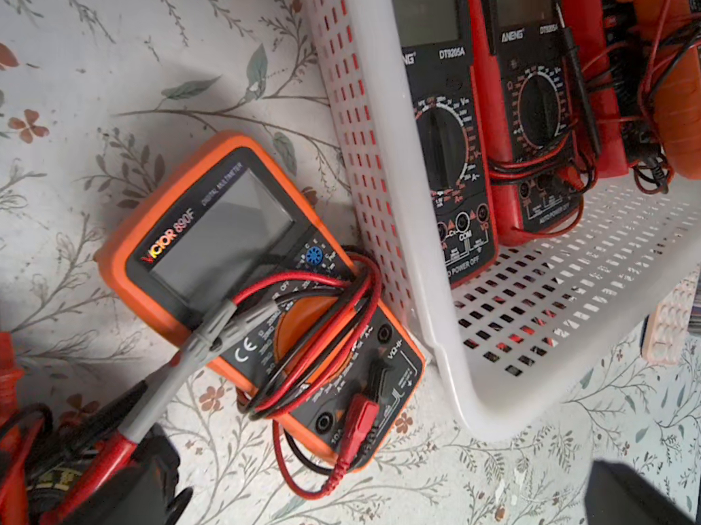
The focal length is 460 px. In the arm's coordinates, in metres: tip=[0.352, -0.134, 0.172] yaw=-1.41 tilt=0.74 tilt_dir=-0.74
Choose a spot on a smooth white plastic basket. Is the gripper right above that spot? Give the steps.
Smooth white plastic basket: at (533, 321)
Going straight down, the gripper lands at: (213, 358)
Offset right in the image ≈ 0.175 m
Offset up in the image ≈ -0.005 m (as if seen from straight overhead; perspective puts the point's pixel above the landing spot)
Image right, in the arm's axes = (cos(yaw), sin(yaw)) = (cos(-1.41), sin(-1.41)) = (0.160, -0.987)
Image up, in the arm's axes = (-sin(yaw), cos(yaw)) = (0.987, 0.160)
Move = offset right * image right + offset up * image up = 0.175 * (0.160, -0.987) + (-0.005) * (0.987, 0.160) = (0.023, -0.174) m
Target = tip + move = (0.352, -0.134) + (0.023, -0.174) = (0.375, -0.308) m
Length of the move = sqrt(0.023^2 + (-0.174)^2) = 0.176 m
Lined up (within 0.02 m)? 0.176 >= 0.02, so no
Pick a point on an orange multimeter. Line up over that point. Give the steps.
Orange multimeter: at (225, 227)
Going straight down, the gripper lands at: (213, 358)
Offset right in the image ≈ 0.009 m
Offset up in the image ≈ 0.048 m
Image right, in the arm's axes = (cos(yaw), sin(yaw)) = (cos(-1.41), sin(-1.41)) = (0.160, -0.987)
Image up, in the arm's axes = (-sin(yaw), cos(yaw)) = (0.987, 0.160)
Move = offset right * image right + offset up * image up = 0.009 * (0.160, -0.987) + 0.048 * (0.987, 0.160) = (0.049, -0.001) m
Target = tip + move = (0.352, -0.134) + (0.049, -0.001) = (0.401, -0.135) m
Length of the move = sqrt(0.049^2 + (-0.001)^2) = 0.049 m
Lined up before the move (within 0.02 m)? 0.049 >= 0.02, so no
